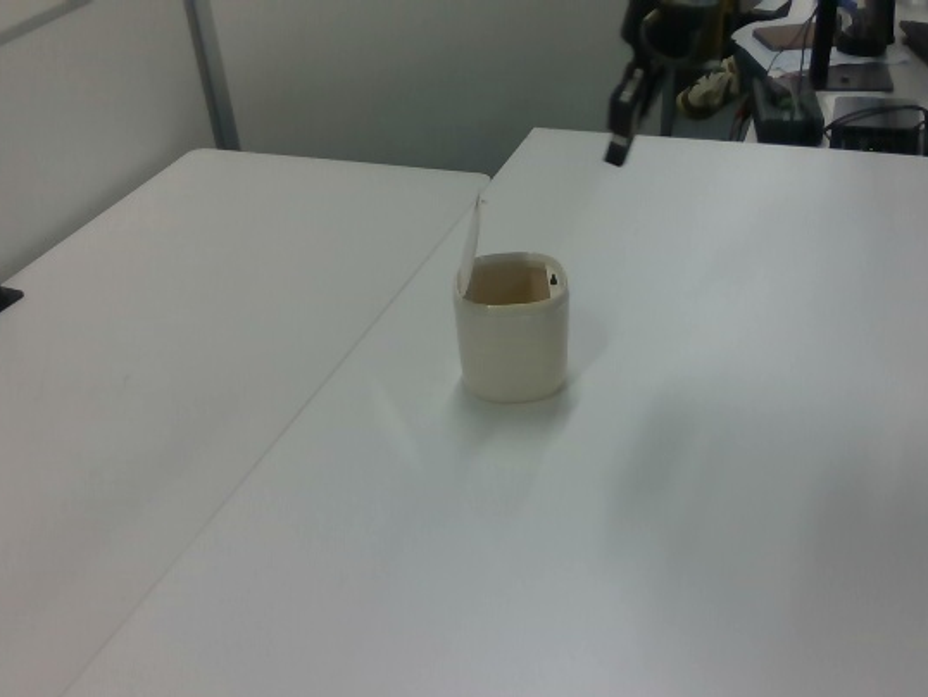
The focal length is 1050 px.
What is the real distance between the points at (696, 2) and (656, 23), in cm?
4.0
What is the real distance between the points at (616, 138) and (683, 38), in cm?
12.7
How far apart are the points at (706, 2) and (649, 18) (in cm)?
5.3
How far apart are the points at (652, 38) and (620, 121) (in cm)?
9.1
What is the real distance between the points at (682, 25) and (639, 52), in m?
0.047
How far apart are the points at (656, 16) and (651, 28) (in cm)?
1.1
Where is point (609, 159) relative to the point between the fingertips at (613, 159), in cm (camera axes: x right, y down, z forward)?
-0.4, 0.1, -0.6
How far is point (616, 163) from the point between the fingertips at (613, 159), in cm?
0.9
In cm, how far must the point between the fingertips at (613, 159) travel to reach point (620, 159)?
1.2
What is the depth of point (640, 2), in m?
0.983
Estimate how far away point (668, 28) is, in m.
0.981
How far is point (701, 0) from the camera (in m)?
0.961
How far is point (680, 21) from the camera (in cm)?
97.7
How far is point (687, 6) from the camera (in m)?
0.976
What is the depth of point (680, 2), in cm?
97.0
